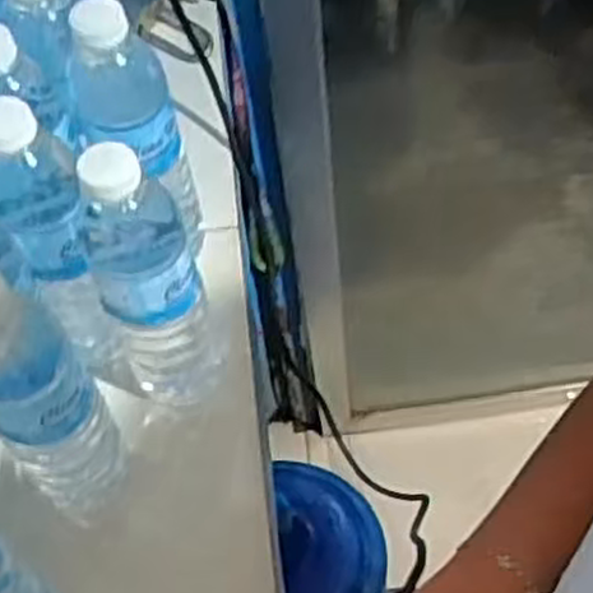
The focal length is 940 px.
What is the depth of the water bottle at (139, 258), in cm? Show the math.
Opposite edges: (114, 142), (179, 404)
True span ≈ 16.5 cm
Apparent span = √((179 − 114)² + (404 − 142)²) = 270 px
Depth = focal length × true span / apparent span = 940 × 16.5 / 270 = 57.4 cm
